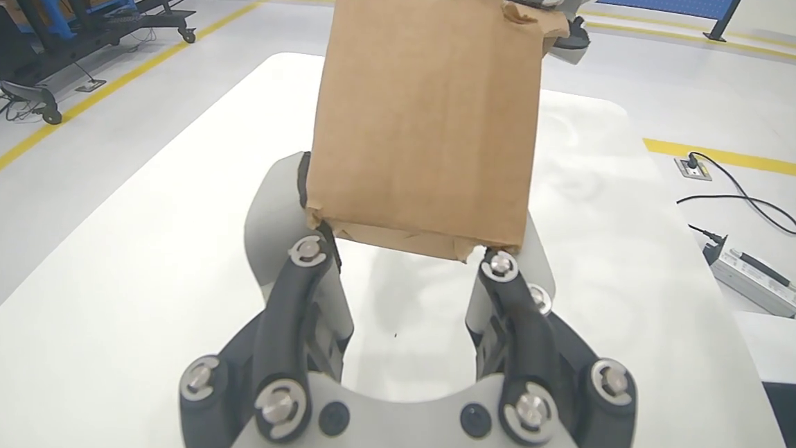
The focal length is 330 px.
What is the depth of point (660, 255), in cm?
31.5
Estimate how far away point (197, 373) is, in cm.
6.7
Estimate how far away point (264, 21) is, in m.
2.40
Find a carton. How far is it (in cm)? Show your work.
Location: (427, 112)
Opposite edges: (319, 93), (536, 137)
Apparent size = √((536 − 319)² + (137 − 93)²) = 221 px
Actual size ≈ 6.4 cm
Depth = focal length × actual size ÷ apparent size = 330 × 6.4 ÷ 221 = 9.6 cm
